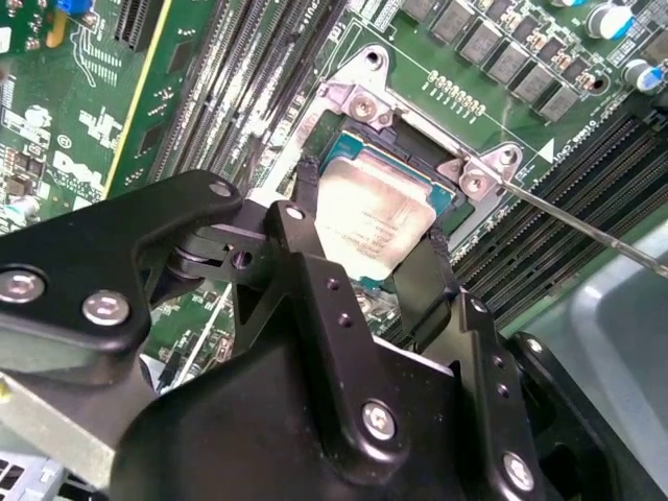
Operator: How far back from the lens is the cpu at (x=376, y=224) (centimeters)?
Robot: Around 14.8 centimeters
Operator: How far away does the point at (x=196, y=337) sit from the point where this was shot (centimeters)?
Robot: Around 21.3 centimeters
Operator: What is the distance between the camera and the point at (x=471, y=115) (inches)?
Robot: Around 5.3 inches
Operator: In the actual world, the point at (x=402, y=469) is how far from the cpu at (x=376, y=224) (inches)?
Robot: Around 3.7 inches
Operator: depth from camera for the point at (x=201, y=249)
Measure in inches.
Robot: Around 4.0 inches
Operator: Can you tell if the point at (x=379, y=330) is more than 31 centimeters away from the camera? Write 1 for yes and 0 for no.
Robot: 0
